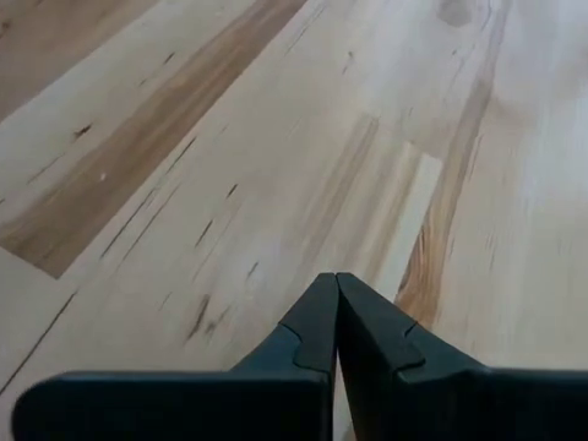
point <355, 370> range from camera (centimeters)	8.1
point <287, 267> camera distance (centimeters)	12.4
distance point <355, 370> to point <206, 53> (centimeters)	12.7
est. distance point <273, 188> to point <459, 131> (centimeters)	9.4
est. distance point <359, 159> to point <287, 267> (centimeters)	5.3
